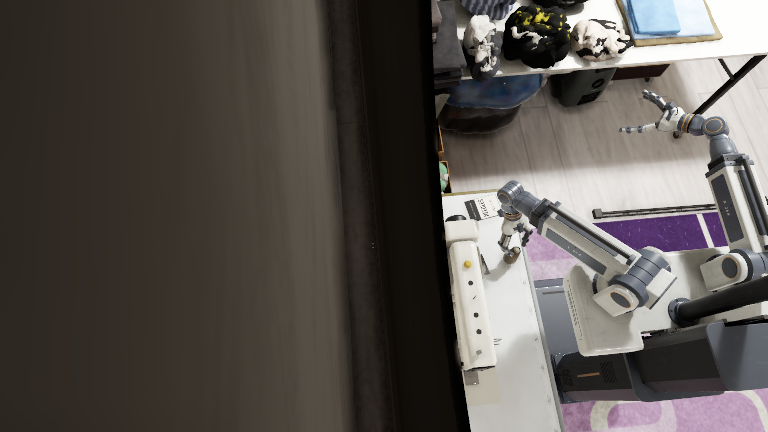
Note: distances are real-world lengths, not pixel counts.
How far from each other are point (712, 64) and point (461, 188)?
1902mm

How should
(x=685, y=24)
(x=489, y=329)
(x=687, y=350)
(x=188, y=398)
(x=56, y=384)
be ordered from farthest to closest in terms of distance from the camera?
(x=685, y=24) > (x=489, y=329) > (x=687, y=350) > (x=188, y=398) > (x=56, y=384)

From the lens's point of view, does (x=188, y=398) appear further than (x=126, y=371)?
Yes

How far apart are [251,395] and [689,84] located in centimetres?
335.7

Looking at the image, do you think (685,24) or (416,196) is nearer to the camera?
(416,196)

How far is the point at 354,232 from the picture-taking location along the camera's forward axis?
2.579 metres

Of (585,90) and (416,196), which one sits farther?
(585,90)

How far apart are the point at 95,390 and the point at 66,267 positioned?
0.070 m

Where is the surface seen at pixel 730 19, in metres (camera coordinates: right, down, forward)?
(1.580, -0.896, 2.099)

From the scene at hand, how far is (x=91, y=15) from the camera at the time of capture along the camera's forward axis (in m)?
0.278

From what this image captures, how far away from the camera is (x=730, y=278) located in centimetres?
126.6

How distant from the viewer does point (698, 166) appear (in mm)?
2718

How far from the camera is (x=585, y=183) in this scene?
2681 millimetres

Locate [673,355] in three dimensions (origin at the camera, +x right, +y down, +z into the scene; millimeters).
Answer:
(777, 374, 1235)

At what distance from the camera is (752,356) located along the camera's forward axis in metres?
1.077

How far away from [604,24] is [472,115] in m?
0.806

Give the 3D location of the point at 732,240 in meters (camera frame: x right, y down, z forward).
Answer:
(0.990, 0.070, 1.308)

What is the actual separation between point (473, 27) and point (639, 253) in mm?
1118

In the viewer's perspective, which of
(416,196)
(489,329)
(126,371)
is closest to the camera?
(416,196)

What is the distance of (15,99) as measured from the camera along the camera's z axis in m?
0.210

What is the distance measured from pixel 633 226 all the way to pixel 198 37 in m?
2.649

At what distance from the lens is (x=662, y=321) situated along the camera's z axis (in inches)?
52.92

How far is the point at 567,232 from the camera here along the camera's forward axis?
1325 mm
